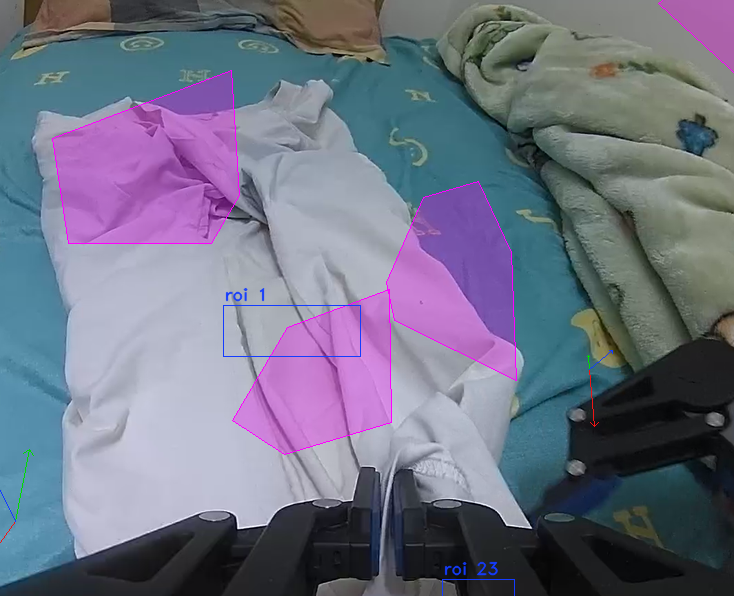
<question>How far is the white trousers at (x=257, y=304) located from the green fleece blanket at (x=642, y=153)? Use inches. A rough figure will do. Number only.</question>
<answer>17</answer>
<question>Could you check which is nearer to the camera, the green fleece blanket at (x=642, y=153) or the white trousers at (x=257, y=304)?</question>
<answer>white trousers</answer>
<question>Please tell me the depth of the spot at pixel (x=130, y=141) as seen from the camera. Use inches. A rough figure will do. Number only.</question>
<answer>15</answer>
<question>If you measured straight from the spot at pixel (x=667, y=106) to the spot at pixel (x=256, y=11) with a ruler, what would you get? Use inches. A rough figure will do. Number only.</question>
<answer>29</answer>
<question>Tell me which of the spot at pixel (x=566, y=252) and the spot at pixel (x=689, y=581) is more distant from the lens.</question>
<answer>spot at pixel (x=566, y=252)</answer>
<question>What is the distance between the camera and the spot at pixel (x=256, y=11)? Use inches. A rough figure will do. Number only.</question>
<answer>34</answer>
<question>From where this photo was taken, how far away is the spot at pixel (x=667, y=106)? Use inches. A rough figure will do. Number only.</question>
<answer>20</answer>
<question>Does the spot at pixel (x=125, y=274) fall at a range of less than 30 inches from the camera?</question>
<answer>yes</answer>
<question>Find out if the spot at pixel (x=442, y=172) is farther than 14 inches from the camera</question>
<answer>yes</answer>
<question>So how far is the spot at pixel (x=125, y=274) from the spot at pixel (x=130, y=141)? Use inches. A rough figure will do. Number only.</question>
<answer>5</answer>
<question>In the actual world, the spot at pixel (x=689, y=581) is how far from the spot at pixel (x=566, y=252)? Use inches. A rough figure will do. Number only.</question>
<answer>21</answer>
